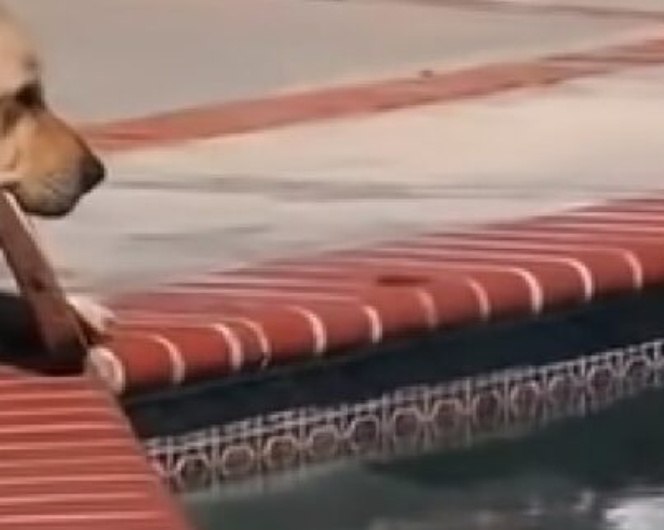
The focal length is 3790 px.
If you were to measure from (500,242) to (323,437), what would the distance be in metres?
0.74

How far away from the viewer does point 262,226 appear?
7.40m

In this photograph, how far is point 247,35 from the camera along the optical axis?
10720 mm

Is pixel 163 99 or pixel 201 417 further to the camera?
pixel 163 99

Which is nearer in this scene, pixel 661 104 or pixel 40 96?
pixel 40 96

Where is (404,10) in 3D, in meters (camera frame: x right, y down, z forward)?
(0.21, -0.75, 11.23)

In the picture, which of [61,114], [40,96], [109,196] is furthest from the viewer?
[61,114]

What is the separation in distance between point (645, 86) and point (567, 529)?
3664 millimetres

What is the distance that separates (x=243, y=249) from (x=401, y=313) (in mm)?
867

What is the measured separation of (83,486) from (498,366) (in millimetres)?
1439

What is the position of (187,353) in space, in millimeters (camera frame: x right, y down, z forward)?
(-231, 140, 6034)

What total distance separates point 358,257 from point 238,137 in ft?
6.34

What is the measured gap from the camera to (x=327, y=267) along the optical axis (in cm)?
671

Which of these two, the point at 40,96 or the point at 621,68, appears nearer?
the point at 40,96

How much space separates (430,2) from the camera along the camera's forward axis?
11429 mm

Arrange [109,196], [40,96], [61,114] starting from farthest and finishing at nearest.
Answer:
[61,114] > [109,196] > [40,96]

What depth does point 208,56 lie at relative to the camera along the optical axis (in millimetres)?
10255

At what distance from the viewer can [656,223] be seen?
7047 mm

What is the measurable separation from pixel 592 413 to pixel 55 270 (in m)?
0.99

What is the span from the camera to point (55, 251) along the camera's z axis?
707 cm

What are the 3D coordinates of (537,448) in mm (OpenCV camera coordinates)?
(348, 311, 6415)

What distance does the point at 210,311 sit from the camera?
6255mm

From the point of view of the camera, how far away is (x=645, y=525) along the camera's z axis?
5912mm
